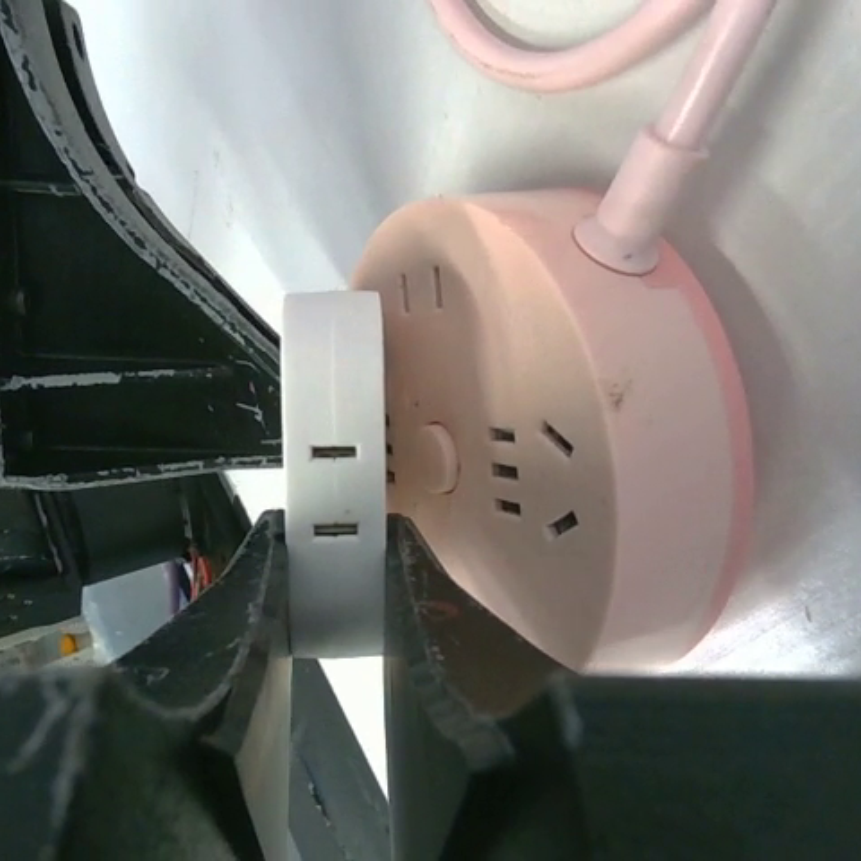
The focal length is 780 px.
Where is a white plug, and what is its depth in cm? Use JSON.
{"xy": [332, 476], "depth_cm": 12.6}
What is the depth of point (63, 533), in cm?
37.7
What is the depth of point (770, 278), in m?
0.117
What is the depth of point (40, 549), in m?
0.369
